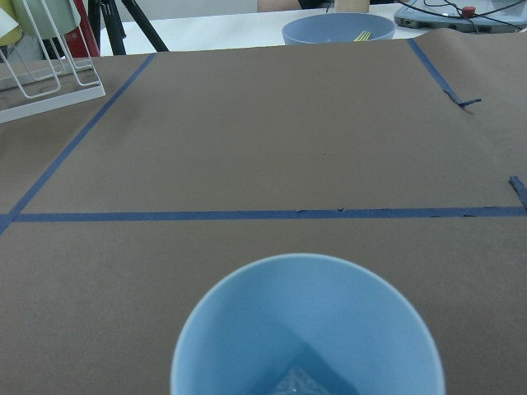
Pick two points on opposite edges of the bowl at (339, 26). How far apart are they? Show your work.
Actual size ≈ 19.6 cm
Edge pixels: (281, 30), (394, 24)
Size in pixels = √((394 - 281)² + (30 - 24)²) = 113 px
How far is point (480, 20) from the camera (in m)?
0.86
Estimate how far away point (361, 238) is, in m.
0.26
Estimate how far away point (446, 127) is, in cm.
36.9
